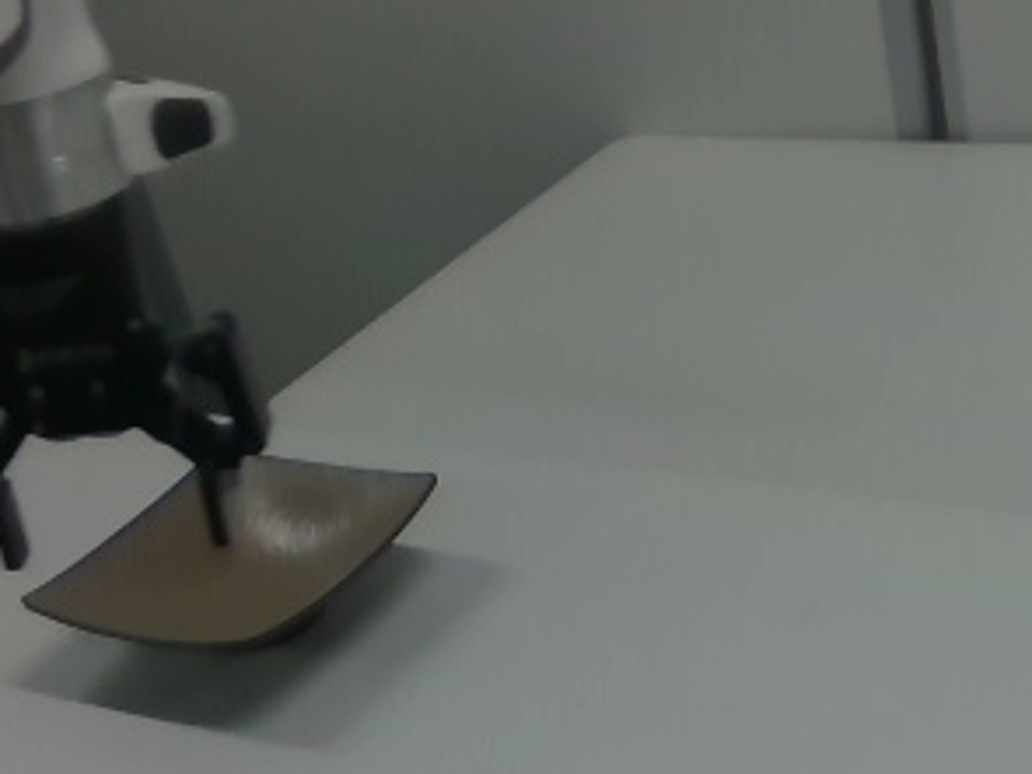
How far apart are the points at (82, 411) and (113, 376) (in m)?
0.023
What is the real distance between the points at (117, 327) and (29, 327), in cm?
3.6
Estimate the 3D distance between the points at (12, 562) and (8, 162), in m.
0.202
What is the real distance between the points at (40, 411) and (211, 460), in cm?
7.5
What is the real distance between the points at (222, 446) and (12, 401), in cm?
9.0
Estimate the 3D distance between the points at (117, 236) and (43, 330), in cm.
5.0
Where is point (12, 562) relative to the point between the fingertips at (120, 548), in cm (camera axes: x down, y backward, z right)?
0.7, 1.4, -4.5
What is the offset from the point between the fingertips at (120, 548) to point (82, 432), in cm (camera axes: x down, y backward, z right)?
-5.0, 4.2, -0.4
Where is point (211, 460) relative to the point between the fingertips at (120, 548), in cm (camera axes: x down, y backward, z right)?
-3.8, 3.2, 5.0
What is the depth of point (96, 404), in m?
0.916
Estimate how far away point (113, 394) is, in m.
0.914
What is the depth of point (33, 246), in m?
0.867
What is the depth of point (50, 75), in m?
0.834
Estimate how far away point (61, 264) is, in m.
0.869
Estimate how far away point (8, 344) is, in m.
0.883
